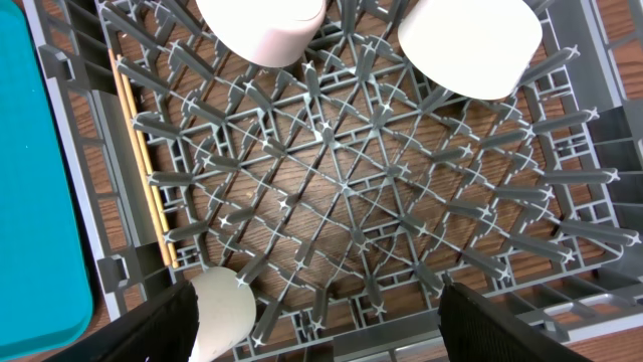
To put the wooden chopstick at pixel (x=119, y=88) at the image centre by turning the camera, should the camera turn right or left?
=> Left
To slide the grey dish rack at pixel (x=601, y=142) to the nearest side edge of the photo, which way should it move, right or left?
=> Right
